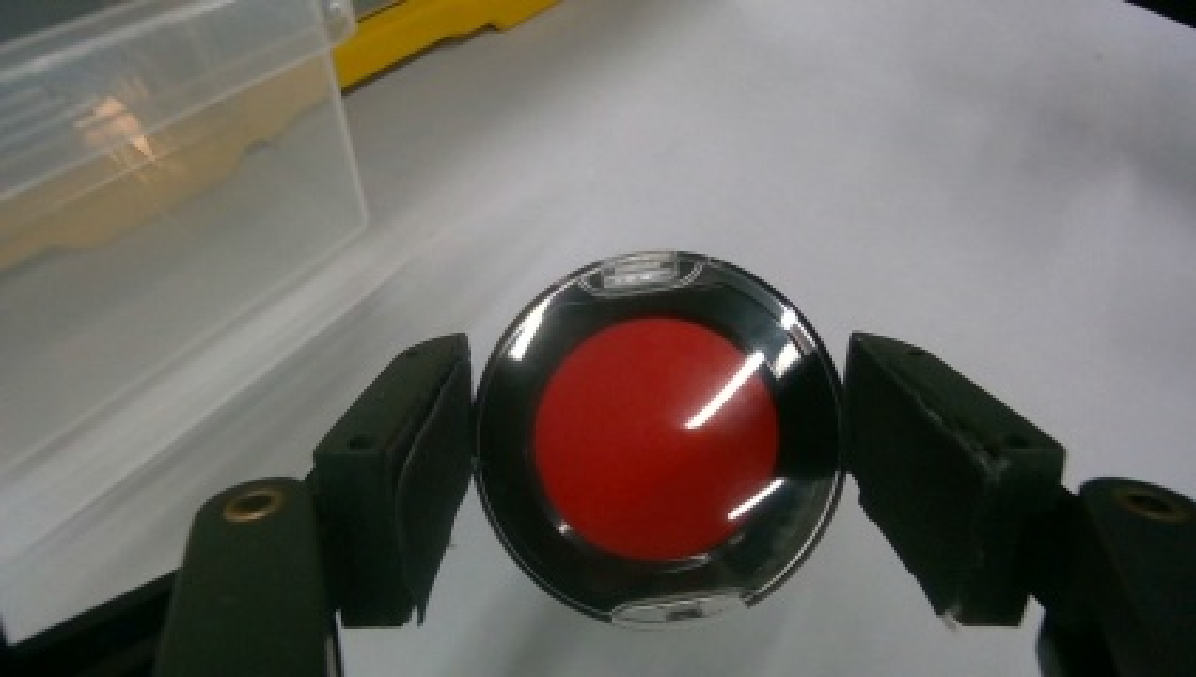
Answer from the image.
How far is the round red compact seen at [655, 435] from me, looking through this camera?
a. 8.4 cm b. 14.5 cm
a. 8.4 cm
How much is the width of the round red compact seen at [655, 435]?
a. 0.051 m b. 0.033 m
a. 0.051 m
